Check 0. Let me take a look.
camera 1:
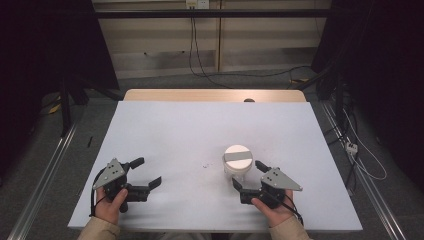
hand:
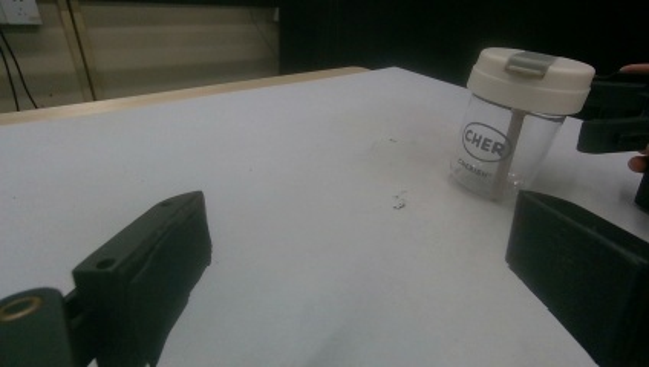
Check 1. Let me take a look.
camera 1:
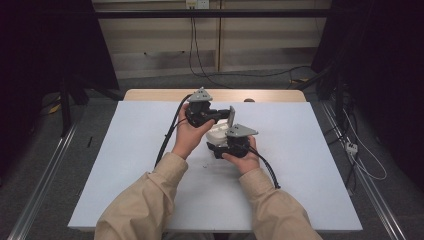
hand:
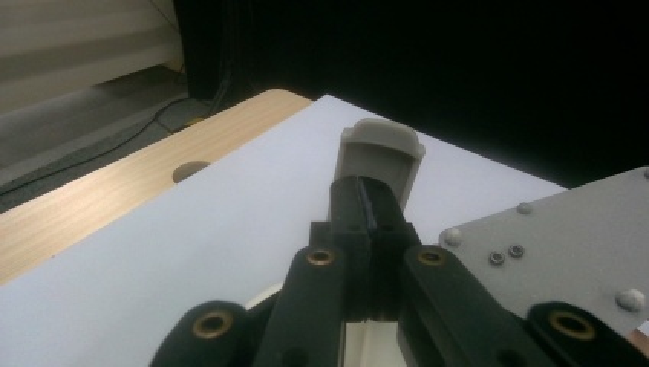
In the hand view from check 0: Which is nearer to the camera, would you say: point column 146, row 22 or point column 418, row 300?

Point column 418, row 300.

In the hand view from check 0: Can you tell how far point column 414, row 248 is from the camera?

22.7 centimeters.

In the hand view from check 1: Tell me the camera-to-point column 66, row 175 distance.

126.7 centimeters.

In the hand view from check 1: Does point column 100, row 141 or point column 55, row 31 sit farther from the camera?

Point column 100, row 141.

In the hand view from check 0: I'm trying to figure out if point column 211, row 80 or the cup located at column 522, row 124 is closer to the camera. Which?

The cup located at column 522, row 124.

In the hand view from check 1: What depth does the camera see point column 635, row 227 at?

10.5 centimeters.

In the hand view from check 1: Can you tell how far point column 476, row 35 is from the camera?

63.3 centimeters.

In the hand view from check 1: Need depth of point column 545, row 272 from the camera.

10.2 centimeters.

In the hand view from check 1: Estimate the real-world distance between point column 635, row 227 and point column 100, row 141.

172.0 centimeters.

